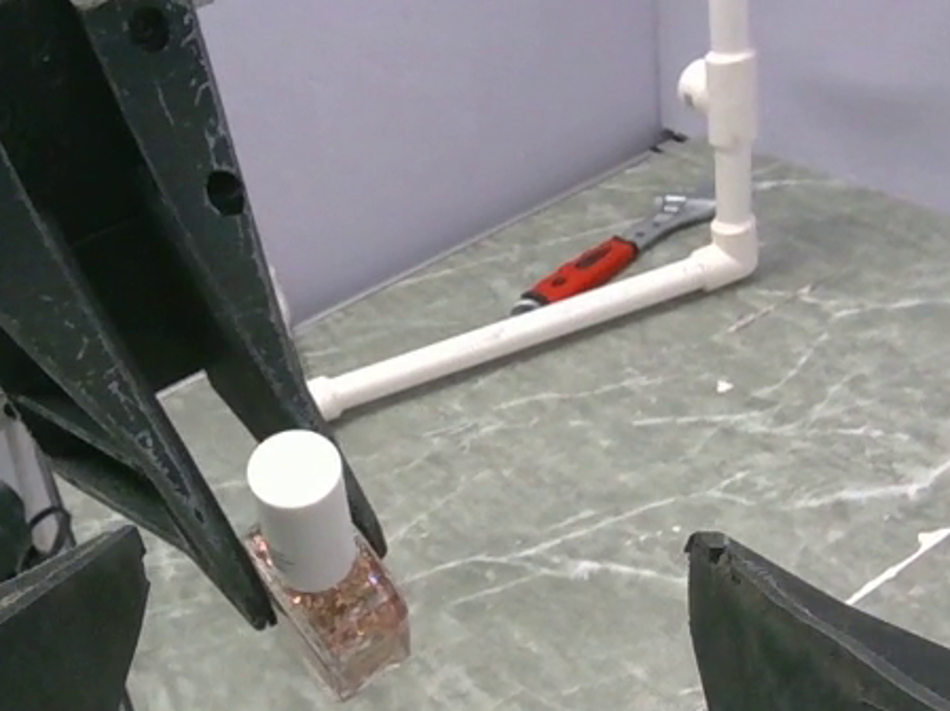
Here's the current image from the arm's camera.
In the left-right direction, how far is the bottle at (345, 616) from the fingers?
Left 1.3 centimetres.
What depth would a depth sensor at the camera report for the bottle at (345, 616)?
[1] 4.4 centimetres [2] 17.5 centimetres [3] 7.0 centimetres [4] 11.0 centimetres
2
